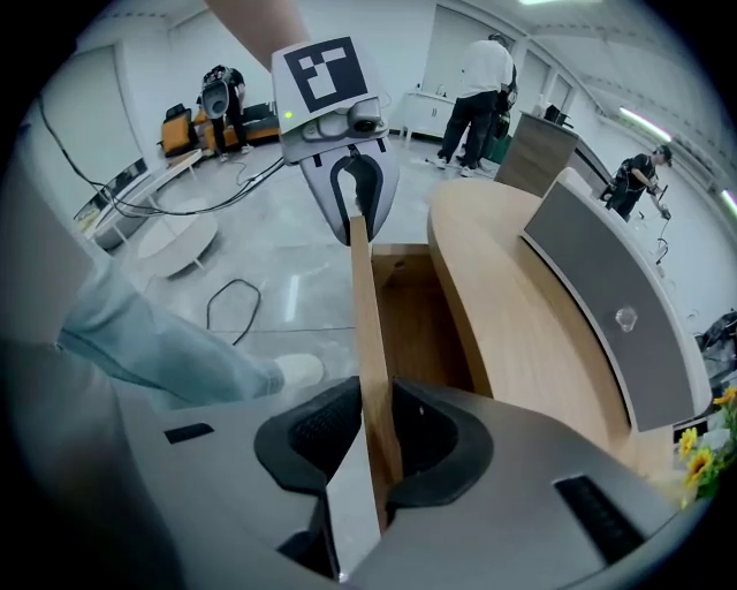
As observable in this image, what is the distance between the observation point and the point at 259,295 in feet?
1.933

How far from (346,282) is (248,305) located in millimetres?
385

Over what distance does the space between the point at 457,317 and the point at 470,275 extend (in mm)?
31

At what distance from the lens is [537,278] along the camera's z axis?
118 millimetres

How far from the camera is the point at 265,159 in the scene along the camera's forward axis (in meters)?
1.397

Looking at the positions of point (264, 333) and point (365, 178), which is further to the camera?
point (264, 333)

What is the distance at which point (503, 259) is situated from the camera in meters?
0.124

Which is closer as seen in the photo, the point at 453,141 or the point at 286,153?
the point at 286,153

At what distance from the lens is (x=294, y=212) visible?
88.6cm

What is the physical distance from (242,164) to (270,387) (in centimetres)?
231.6

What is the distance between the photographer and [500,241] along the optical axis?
138mm

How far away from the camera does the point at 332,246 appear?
29.88 inches

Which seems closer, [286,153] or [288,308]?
[286,153]

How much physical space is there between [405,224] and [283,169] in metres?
1.279

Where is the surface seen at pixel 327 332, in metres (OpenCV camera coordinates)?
(-0.162, 0.123, 0.545)

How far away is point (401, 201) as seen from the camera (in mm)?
1058

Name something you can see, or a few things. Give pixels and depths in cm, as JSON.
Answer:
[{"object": "drawer", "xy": [415, 324], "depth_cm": 18.2}]

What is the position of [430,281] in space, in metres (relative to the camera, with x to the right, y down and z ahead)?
(0.060, -0.015, 0.192)
